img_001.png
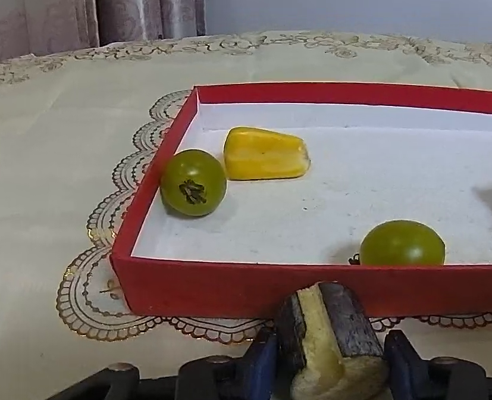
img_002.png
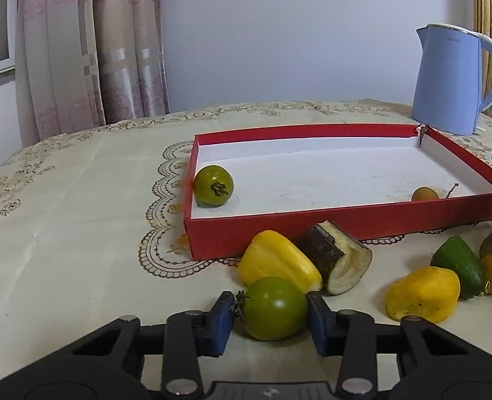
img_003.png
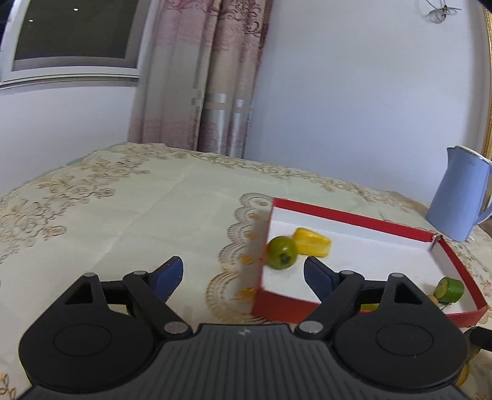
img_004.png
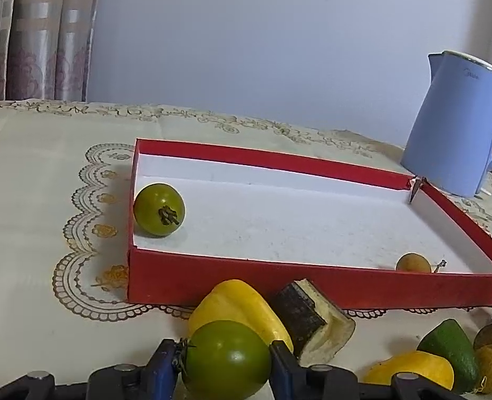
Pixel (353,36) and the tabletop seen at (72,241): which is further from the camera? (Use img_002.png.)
pixel (353,36)

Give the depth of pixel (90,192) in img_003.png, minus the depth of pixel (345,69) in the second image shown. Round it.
-76 centimetres

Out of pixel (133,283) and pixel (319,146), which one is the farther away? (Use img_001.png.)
pixel (319,146)

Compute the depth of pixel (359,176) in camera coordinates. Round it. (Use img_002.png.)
approximately 30 centimetres

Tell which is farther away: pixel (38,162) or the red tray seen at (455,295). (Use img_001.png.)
pixel (38,162)

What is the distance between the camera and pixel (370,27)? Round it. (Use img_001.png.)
approximately 109 centimetres

